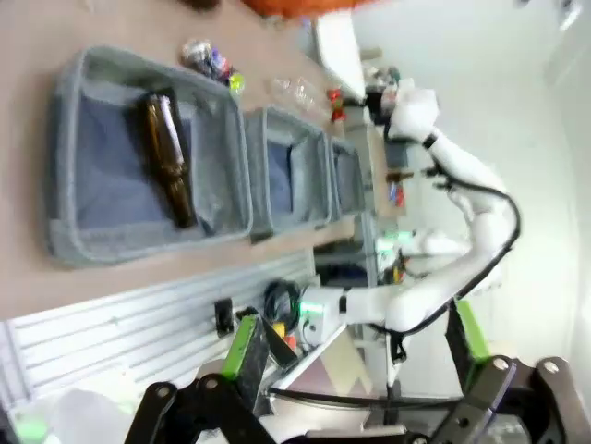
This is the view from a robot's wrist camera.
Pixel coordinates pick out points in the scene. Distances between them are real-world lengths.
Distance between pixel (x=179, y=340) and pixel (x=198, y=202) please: It comes to 310 mm.
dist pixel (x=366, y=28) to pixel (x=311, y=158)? I'd say 2851 mm.
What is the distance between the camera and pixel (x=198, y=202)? That's 497 mm.
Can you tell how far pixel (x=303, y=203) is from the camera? Roughly 801 mm.
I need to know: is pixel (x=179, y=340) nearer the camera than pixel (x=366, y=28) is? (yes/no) Yes.
